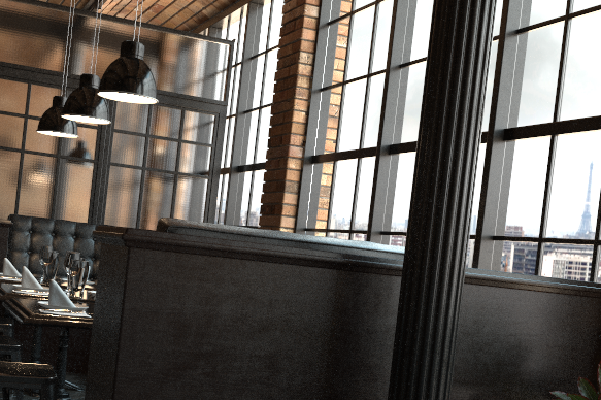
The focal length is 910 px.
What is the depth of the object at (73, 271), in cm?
528.1
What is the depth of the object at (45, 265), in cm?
628.3
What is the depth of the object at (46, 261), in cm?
653.6
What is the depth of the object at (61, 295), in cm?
427.7
